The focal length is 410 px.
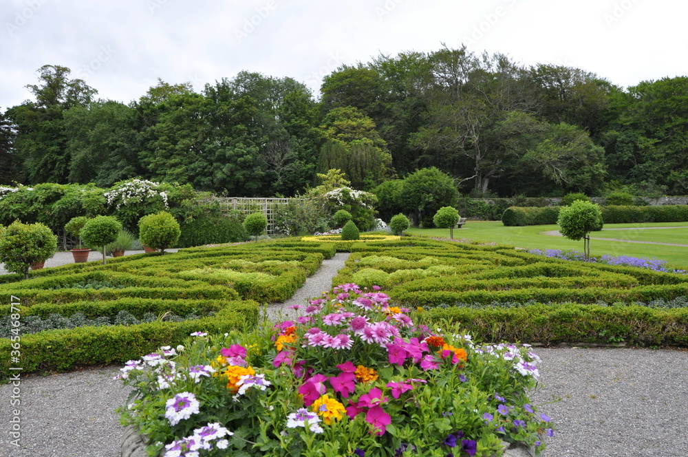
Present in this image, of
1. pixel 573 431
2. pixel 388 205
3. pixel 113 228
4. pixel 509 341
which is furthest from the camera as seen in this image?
pixel 388 205

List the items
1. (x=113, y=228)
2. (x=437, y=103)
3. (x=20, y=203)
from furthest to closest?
(x=437, y=103), (x=20, y=203), (x=113, y=228)

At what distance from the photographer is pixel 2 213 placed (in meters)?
13.1

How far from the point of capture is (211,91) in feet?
83.4

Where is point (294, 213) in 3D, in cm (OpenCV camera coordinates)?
(-203, -60, 1681)

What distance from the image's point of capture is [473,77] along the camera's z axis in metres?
32.9

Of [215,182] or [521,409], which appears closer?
[521,409]

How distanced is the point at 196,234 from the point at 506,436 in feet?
43.0

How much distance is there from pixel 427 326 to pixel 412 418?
0.87 meters

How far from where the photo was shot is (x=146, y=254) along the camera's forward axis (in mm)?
9508

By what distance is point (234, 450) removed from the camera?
1739 millimetres

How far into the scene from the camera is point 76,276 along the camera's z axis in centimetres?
654

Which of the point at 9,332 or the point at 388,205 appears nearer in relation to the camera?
the point at 9,332

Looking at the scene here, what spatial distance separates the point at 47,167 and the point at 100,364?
103ft

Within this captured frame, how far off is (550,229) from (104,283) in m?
18.6

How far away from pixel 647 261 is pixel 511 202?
20.8m

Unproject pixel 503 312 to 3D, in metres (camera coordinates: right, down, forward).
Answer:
(1.68, 0.89, 4.36)

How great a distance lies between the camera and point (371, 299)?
245 centimetres

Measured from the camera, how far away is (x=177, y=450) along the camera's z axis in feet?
5.02

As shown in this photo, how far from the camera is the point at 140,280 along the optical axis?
6238 mm

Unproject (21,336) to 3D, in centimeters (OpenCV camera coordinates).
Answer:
(-295, 99, 379)

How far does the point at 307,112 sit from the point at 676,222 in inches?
916

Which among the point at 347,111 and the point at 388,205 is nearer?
the point at 388,205
